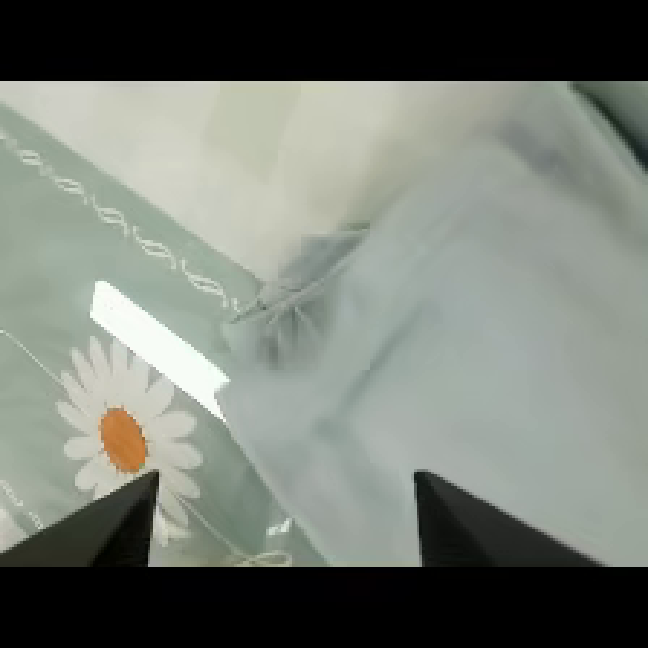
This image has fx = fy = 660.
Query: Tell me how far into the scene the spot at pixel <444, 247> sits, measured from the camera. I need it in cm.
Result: ~23.8 centimetres.
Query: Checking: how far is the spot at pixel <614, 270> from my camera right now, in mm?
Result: ~205 millimetres.
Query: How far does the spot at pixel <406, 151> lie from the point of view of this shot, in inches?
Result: ~9.4 inches.
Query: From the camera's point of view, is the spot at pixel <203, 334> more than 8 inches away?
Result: Yes.
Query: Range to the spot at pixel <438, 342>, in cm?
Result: ~24.8 centimetres.
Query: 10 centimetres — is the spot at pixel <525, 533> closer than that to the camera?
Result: No.
